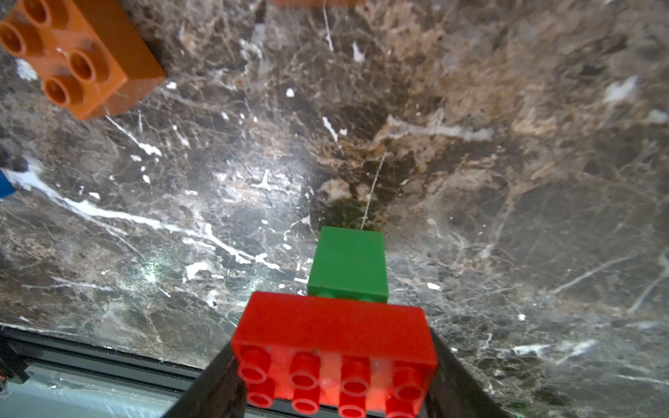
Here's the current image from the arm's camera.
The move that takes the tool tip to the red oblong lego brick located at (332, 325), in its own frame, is 1 millimeter to the left, 21 millimeters up and 10 millimeters back.
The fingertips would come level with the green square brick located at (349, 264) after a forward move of 17 millimeters.
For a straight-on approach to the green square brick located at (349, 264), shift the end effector 6 millimeters to the right and 23 millimeters up.
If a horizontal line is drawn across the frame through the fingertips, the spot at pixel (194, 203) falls above it.
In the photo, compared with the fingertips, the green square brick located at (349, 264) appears higher.
